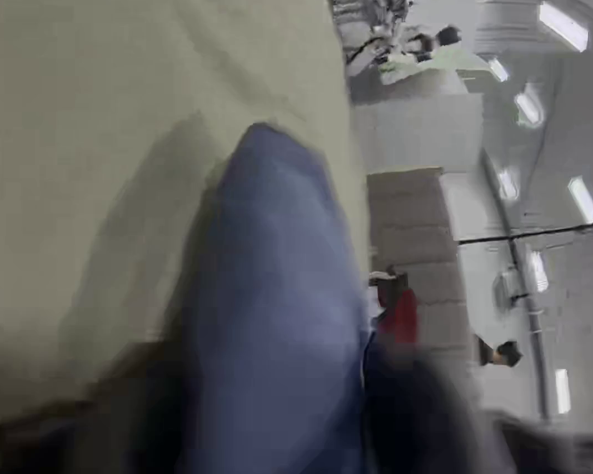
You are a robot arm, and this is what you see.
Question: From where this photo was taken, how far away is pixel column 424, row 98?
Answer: Roughly 2.922 metres.

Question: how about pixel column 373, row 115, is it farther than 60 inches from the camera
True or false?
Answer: True

